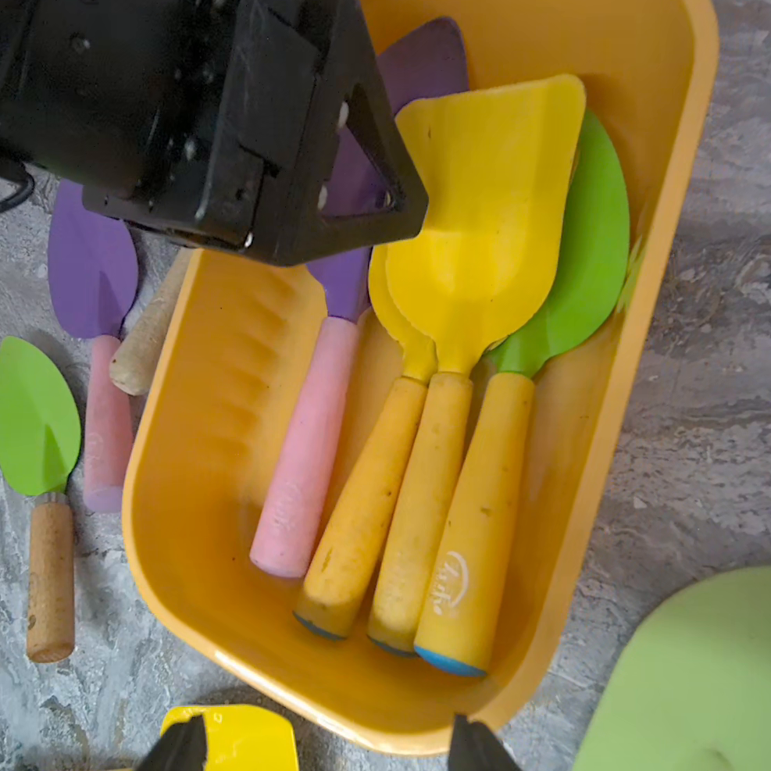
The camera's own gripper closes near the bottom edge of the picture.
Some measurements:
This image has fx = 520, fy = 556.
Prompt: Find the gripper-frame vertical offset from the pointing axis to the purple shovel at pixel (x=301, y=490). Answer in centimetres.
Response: 2.2 cm down

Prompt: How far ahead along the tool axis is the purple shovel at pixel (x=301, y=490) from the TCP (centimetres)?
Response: 12.4 cm

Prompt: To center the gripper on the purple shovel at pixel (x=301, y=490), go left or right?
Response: left

